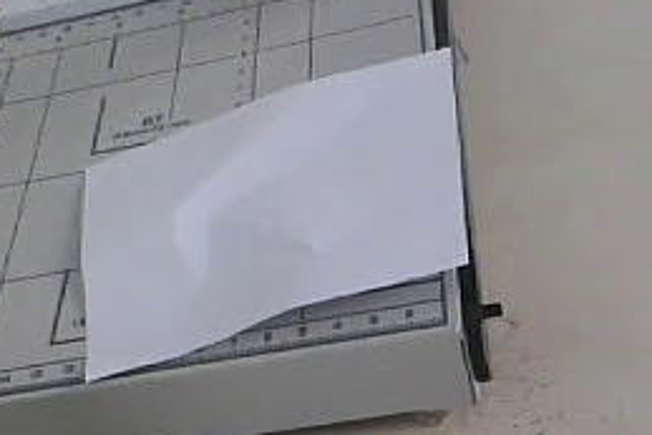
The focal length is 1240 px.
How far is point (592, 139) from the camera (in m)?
0.425
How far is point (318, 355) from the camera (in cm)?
34.1
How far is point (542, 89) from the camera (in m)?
0.450
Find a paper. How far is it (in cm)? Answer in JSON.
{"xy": [318, 192], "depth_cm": 37.4}
